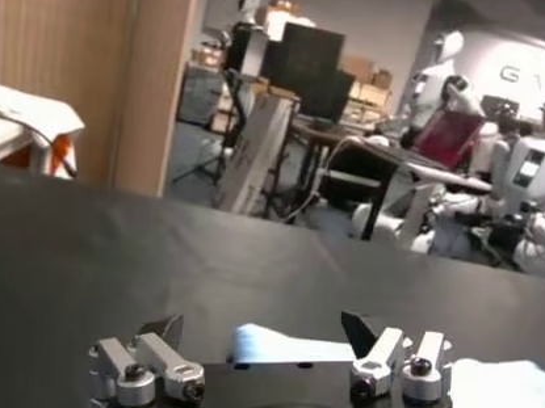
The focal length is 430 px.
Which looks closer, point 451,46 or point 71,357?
point 71,357

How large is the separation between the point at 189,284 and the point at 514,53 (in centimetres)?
770.1

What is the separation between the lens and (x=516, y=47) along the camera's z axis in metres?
6.719

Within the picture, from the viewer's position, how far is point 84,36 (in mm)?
1616

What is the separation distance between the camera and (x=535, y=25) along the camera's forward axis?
6605 mm

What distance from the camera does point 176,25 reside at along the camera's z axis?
1365 mm

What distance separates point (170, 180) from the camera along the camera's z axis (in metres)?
3.435

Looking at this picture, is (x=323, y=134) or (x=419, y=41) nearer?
(x=323, y=134)

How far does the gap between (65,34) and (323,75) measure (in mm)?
1174

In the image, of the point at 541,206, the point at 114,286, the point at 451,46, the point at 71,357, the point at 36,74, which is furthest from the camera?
the point at 451,46

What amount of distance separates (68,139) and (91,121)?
0.726 metres

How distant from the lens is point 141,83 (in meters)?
1.637

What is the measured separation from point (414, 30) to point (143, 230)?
714.6cm

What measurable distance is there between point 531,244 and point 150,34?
1.761 metres

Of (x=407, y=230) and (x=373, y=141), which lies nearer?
(x=407, y=230)

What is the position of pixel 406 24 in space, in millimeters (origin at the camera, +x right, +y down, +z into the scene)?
(2000, -2694, 6686)

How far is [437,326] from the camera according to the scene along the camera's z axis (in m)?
0.451

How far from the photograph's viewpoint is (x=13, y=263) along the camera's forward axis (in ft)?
1.129

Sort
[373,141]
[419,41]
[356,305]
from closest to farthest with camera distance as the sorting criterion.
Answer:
[356,305]
[373,141]
[419,41]

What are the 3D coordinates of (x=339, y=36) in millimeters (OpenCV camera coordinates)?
(317, -804, 2120)

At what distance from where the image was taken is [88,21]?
1.605 metres

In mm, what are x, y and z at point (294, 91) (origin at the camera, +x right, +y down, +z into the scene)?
(108, -566, 2207)

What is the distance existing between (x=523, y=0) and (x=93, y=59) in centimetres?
692.0
